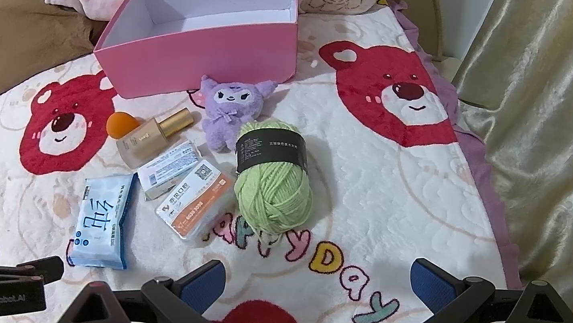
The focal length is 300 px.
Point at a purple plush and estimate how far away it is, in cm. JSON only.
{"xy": [235, 104], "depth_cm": 34.6}
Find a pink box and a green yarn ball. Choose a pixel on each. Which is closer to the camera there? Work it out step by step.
Pink box: at (170, 38), depth ≈ 30.1 cm
Green yarn ball: at (273, 193), depth ≈ 27.0 cm
Comparison: 27.0 < 30.1
Answer: green yarn ball
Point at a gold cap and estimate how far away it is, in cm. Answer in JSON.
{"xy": [179, 120], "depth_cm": 35.3}
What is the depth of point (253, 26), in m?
0.32
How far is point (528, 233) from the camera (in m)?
0.61
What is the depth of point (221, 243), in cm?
29.3
